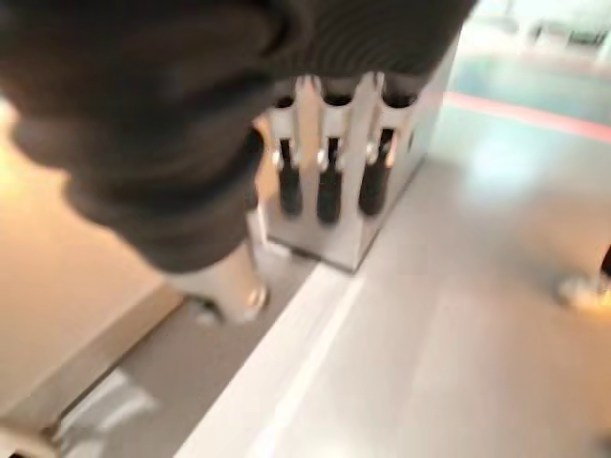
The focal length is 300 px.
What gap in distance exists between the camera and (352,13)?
0.097 metres

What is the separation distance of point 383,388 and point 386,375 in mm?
41

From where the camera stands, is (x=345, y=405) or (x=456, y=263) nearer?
(x=345, y=405)

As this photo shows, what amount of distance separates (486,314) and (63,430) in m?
1.360

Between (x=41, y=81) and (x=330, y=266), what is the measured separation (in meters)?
1.141

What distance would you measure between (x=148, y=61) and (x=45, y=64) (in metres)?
0.028

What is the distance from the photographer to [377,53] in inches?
4.35

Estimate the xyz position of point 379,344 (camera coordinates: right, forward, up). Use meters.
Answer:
(0.278, 0.958, -0.324)

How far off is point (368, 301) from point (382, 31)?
1038mm

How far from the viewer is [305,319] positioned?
3.408ft

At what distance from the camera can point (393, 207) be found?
143.7 cm

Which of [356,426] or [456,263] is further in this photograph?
[456,263]

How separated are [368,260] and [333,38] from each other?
1.155 meters

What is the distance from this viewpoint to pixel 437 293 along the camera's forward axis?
108.3cm

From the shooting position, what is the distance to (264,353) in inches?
38.02

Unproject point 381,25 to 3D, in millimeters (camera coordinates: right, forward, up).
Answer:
(30, 101, 73)

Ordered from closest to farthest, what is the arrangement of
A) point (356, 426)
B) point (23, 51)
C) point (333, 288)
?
point (23, 51), point (356, 426), point (333, 288)

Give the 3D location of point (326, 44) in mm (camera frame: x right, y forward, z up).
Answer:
(12, 106, 70)

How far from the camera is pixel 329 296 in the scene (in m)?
1.099

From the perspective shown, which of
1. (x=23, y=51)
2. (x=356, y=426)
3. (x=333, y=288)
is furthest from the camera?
(x=333, y=288)

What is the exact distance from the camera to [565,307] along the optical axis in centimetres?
101.4

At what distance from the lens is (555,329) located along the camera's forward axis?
3.149 ft

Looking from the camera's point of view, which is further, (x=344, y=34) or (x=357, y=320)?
(x=357, y=320)
